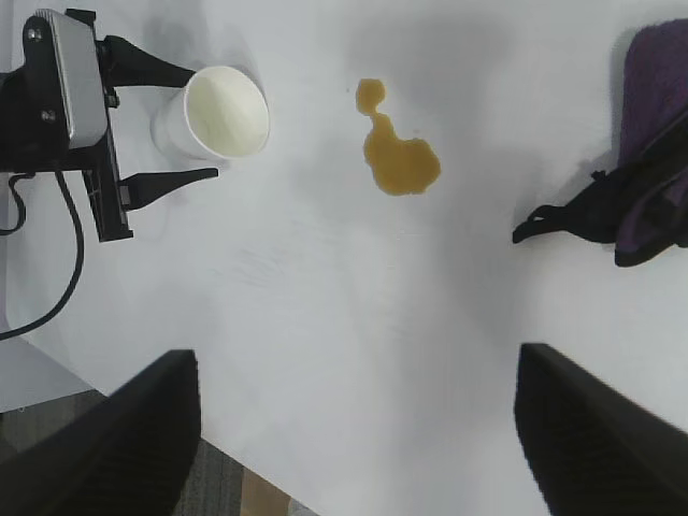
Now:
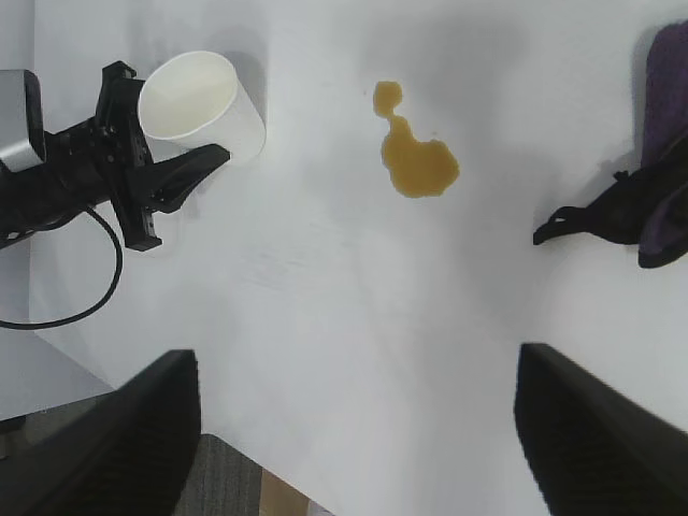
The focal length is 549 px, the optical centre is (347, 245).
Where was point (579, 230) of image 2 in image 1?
[558, 229]
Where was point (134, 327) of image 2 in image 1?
[114, 324]
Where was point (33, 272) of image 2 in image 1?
[11, 268]
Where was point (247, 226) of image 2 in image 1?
[229, 223]
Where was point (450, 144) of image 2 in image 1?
[432, 143]
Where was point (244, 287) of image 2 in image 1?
[226, 284]
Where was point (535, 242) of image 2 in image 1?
[515, 240]
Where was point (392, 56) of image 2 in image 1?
[375, 54]
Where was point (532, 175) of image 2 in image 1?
[512, 174]
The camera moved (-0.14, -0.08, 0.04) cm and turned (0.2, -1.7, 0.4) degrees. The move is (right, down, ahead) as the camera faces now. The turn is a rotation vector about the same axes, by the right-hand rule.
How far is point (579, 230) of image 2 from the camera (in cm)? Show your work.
Match in image 1: (558, 229)
Lens distortion: small
Without the rotation = (558, 229) rotated by (-0.2, 1.7, -0.4) degrees = (577, 229)
Shift in x = 577 − 579 = -2 px, too small to triangulate
Depth by eye ≈ 28.1 cm
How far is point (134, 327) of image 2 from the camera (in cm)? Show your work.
Match in image 1: (114, 324)
Lens distortion: small
Without the rotation = (114, 324) rotated by (-0.2, 1.7, -0.4) degrees = (133, 327)
Shift in x = 133 − 134 = -1 px, too small to triangulate
Depth by eye ≈ 57.5 cm
